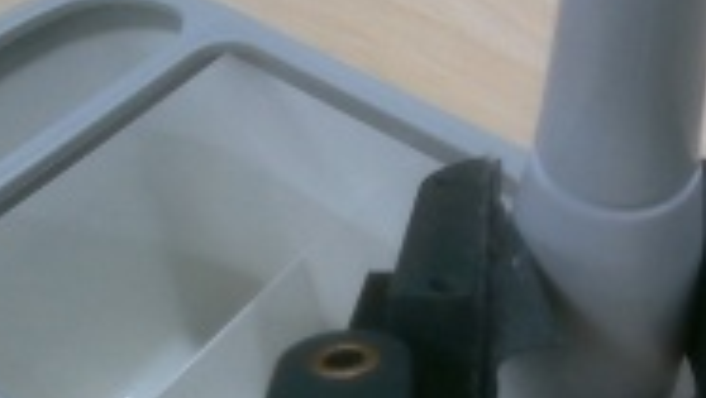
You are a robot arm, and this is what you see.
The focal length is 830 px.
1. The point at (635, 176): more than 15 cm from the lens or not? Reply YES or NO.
NO
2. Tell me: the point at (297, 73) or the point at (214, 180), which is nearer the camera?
point at (297, 73)
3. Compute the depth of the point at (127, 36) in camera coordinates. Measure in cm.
17.5
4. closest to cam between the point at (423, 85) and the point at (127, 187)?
point at (127, 187)
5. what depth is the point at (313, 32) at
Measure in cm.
34.0
